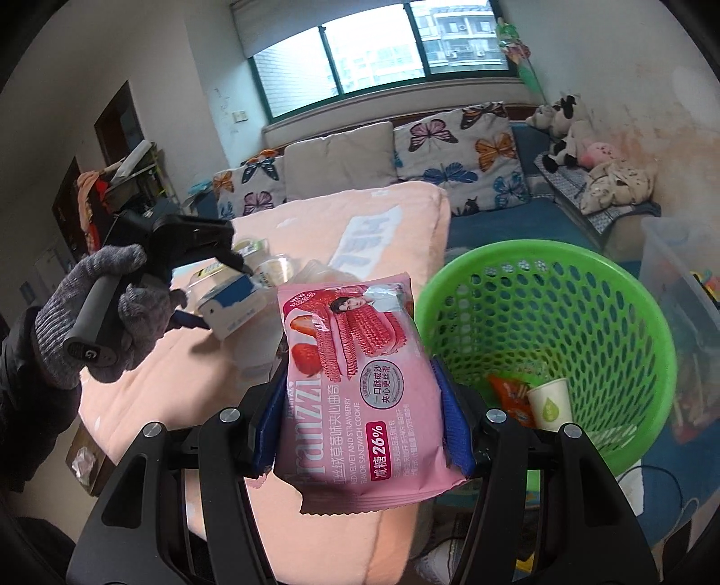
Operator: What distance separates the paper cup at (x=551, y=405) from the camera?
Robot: 27.5 centimetres
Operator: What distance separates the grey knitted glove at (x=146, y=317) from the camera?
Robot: 16.4 centimetres
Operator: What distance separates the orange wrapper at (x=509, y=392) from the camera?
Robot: 34.9 centimetres
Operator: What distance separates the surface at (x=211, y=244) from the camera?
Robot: 24.7 centimetres
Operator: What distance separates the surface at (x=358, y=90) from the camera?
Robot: 173.7 centimetres
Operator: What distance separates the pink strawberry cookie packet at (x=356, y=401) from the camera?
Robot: 9.4 centimetres
